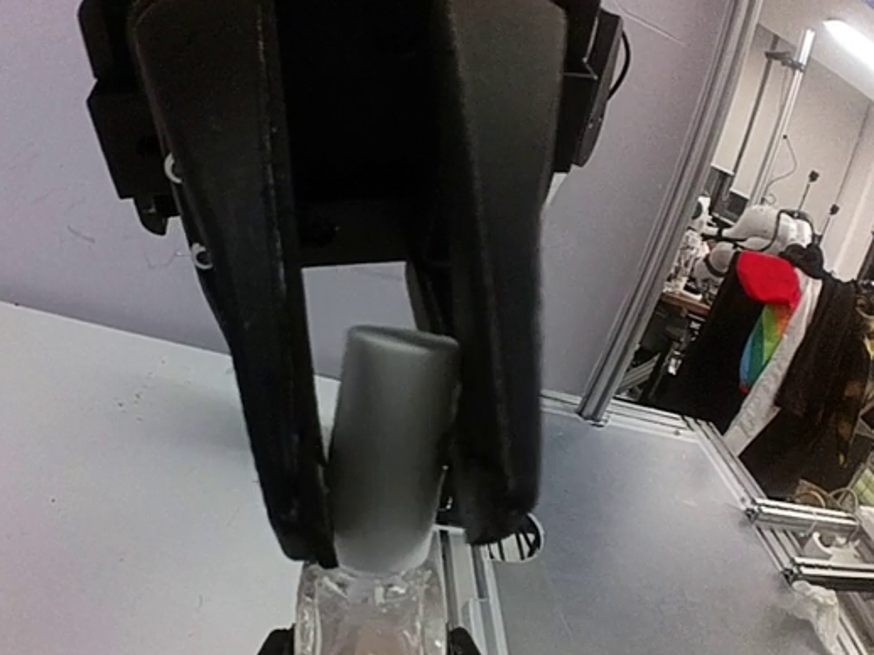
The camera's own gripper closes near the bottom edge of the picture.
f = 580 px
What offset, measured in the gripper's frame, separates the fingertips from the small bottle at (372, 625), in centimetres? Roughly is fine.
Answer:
left 0, up 2, back 1
